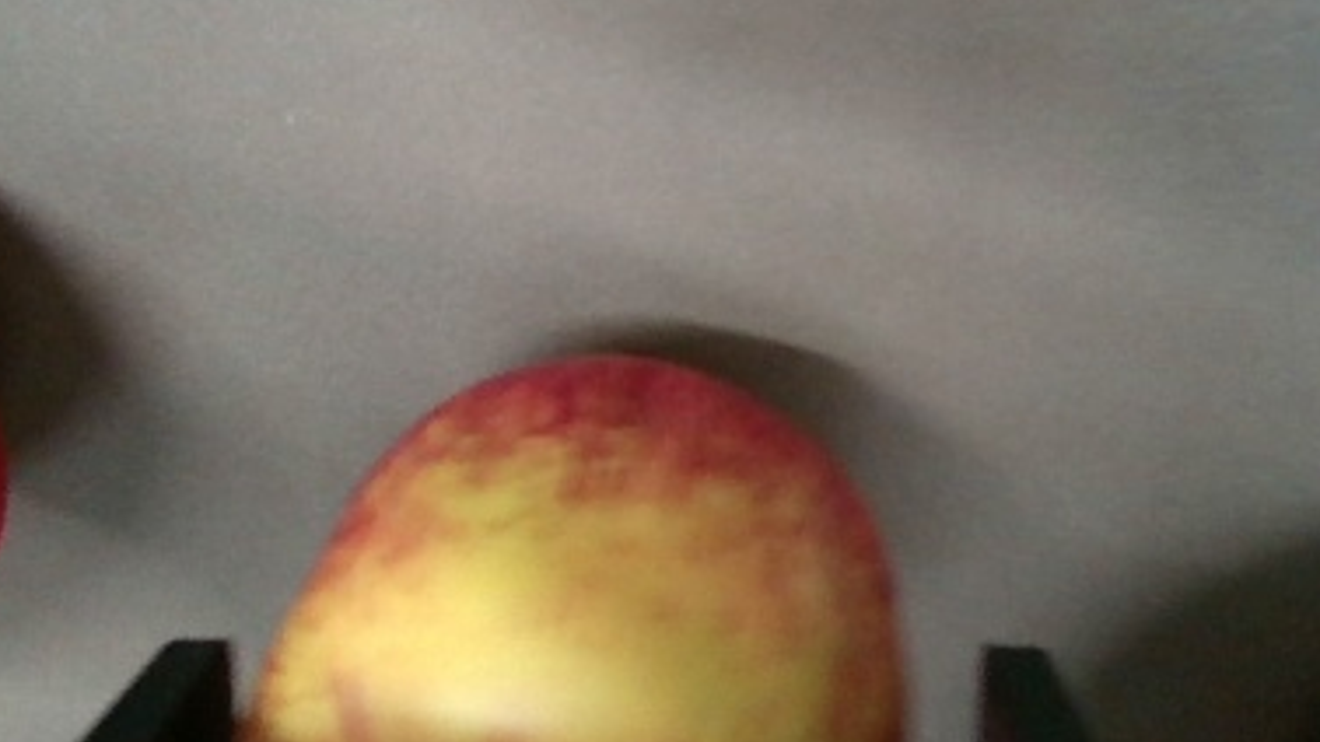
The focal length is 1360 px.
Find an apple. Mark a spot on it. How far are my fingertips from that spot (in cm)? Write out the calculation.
Where the fingertips would meet: at (605, 727), depth: about 16.4 cm
Apple: at (575, 733), depth: about 11.4 cm
Forward = object depth - fingertip depth = 11.4 - 16.4 = -5.0 cm
Right of the fingertips: about 0.1 cm
Down from the fingertips: about -1.8 cm
Distance = sqrt(forward^2 + right^2 + down^2) = sqrt((-5.0)^2 + 0.1^2 + (-1.8)^2) = 5.3 cm
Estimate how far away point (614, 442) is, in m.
0.134
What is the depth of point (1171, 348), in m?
0.164
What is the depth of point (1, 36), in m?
0.173
